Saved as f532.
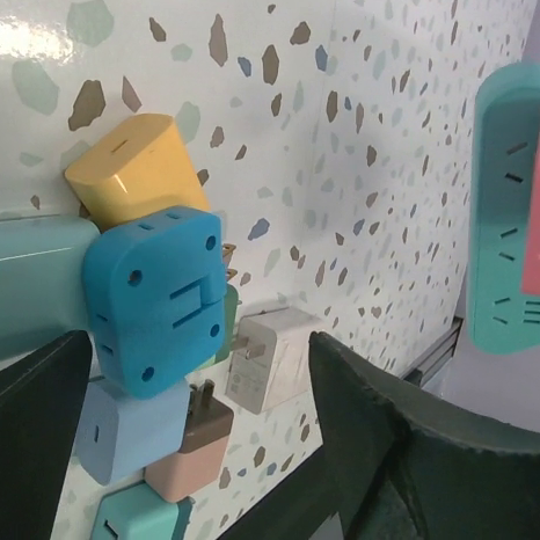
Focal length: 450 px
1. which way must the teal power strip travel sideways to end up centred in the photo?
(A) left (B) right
A
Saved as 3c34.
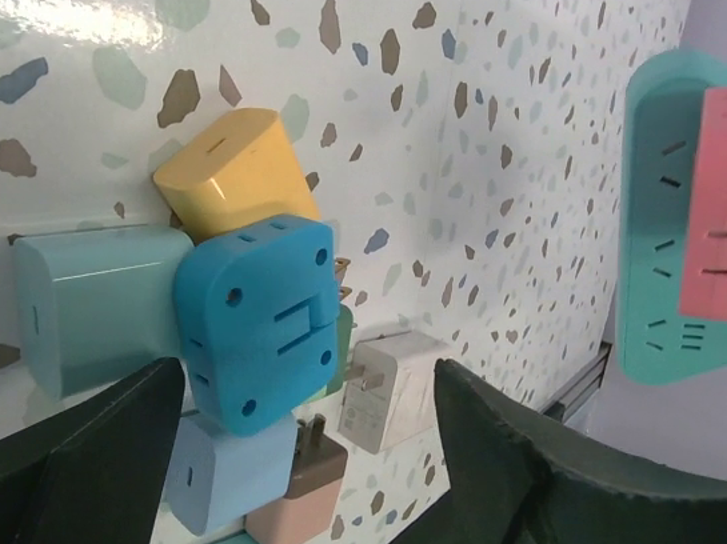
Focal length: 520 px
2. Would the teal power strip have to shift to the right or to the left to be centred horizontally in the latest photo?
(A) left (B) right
A
